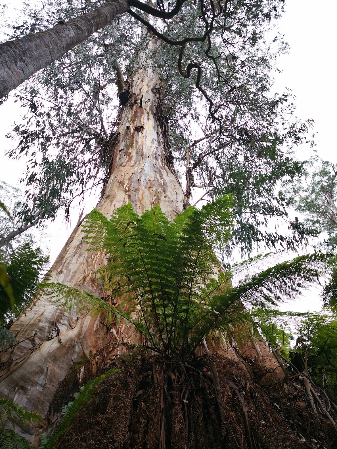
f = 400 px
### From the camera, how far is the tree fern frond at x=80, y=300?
335.4 cm or so.

